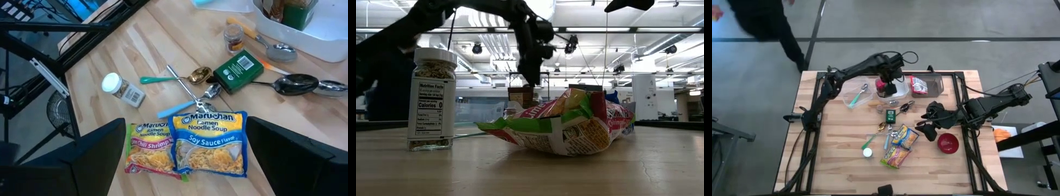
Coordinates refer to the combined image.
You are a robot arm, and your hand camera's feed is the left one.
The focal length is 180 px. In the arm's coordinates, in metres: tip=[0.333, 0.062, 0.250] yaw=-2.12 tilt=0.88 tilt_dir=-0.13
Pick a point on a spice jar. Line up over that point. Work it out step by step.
Spice jar: at (122, 89)
Where the gripper would land: (240, 158)
Gap right in the picture ≈ -0.214 m
Gap up in the picture ≈ 0.142 m
Picture right, in the arm's axes = (cos(yaw), sin(yaw)) = (cos(-2.12), sin(-2.12)) = (-0.522, -0.853)
Picture up, in the arm's axes = (-sin(yaw), cos(yaw)) = (0.853, -0.522)
Move = gap right × picture right + gap up × picture up = -0.214 × (-0.522, -0.853) + 0.142 × (0.853, -0.522) = (0.233, 0.108) m
Goal = tip + move = (0.333, 0.062) + (0.233, 0.108) = (0.566, 0.170) m
Distance to move = √(0.233² + 0.108²) = 0.257 m
Lined up to begin with (within 0.02 m)? 0.257 ≥ 0.02, so no
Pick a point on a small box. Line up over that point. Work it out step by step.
Small box: at (240, 69)
Where the gripper would land: (240, 158)
Gap right in the picture ≈ 0.024 m
Gap up in the picture ≈ 0.166 m
Picture right, in the arm's axes = (cos(yaw), sin(yaw)) = (cos(-2.12), sin(-2.12)) = (-0.522, -0.853)
Picture up, in the arm's axes = (-sin(yaw), cos(yaw)) = (0.853, -0.522)
Move = gap right × picture right + gap up × picture up = 0.024 × (-0.522, -0.853) + 0.166 × (0.853, -0.522) = (0.129, -0.107) m
Goal = tip + move = (0.333, 0.062) + (0.129, -0.107) = (0.462, -0.045) m
Distance to move = √(0.129² + (-0.107)²) = 0.168 m
Lined up to begin with (within 0.02 m)? 0.168 ≥ 0.02, so no
